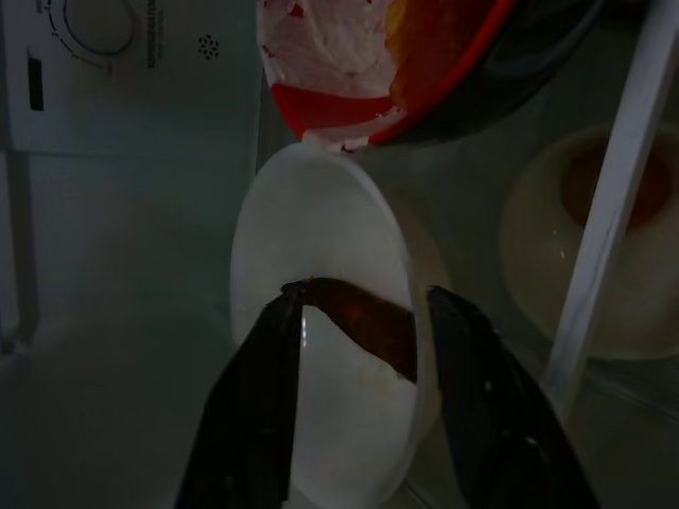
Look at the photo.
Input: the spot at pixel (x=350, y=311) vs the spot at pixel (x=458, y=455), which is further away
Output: the spot at pixel (x=350, y=311)
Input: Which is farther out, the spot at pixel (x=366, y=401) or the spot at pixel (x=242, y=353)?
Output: the spot at pixel (x=366, y=401)
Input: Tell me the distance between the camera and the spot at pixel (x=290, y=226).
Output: 22.9 cm
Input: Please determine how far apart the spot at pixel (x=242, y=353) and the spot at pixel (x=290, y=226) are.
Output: 15.3 cm
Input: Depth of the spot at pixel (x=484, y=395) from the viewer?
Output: 7.2 cm
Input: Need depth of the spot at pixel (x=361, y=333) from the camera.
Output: 18.8 cm
